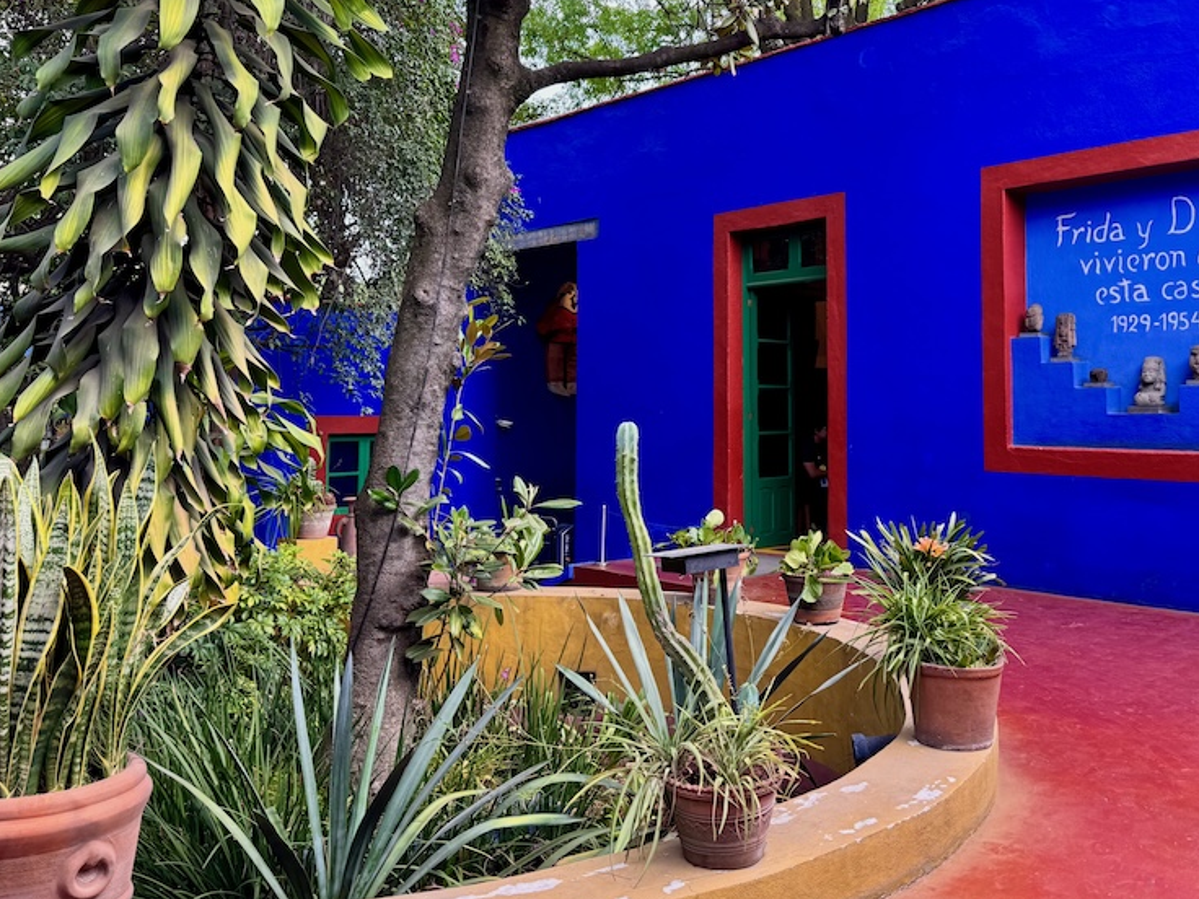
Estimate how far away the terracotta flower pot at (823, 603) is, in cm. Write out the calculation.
Edge pixels: (783, 584), (850, 584)
Physical span ≈ 26.5 cm
Span in pixels = 850 - 783 = 67 px
Focal length ≈ 1090 px
Distance = focal length × physical span / span in pixels = 1090 × 26.5 / 67 = 431.1 cm
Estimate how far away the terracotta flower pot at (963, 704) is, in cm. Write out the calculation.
Edge pixels: (911, 700), (999, 700)
Physical span ≈ 24.5 cm
Span in pixels = 999 - 911 = 88 px
Distance = focal length × physical span / span in pixels = 1090 × 24.5 / 88 = 303.5 cm
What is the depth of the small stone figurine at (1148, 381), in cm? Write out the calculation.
Edge pixels: (1155, 356), (1155, 410)
Physical span ≈ 30.5 cm
Span in pixels = 410 - 356 = 54 px
Distance = focal length × physical span / span in pixels = 1090 × 30.5 / 54 = 615.6 cm
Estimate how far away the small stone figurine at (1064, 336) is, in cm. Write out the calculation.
Edge pixels: (1065, 312), (1064, 359)
Physical span ≈ 28.1 cm
Span in pixels = √((1065 - 1064)² + (359 - 312)²) = 47 px
Distance = focal length × physical span / span in pixels = 1090 × 28.1 / 47 = 651.7 cm
